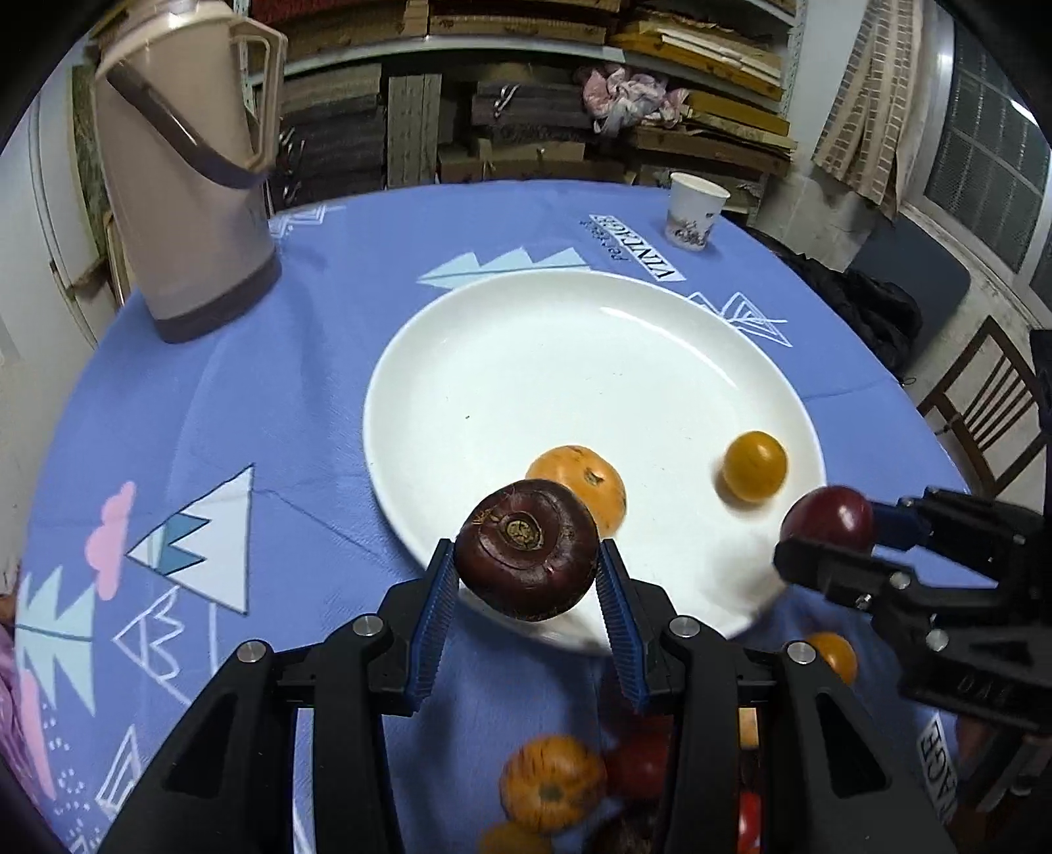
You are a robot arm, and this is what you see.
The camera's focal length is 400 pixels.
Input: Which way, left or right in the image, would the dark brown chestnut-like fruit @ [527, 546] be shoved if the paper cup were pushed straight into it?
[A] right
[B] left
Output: B
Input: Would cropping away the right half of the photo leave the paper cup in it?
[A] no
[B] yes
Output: A
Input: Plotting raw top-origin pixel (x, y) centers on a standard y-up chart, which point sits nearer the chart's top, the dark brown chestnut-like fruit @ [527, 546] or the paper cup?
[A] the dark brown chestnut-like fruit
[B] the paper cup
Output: A
